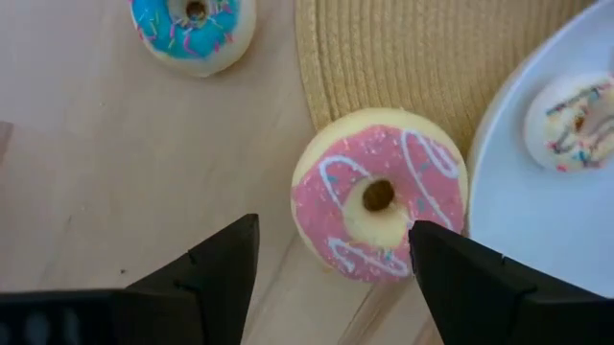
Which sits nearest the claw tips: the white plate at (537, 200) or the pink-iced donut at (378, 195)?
pink-iced donut

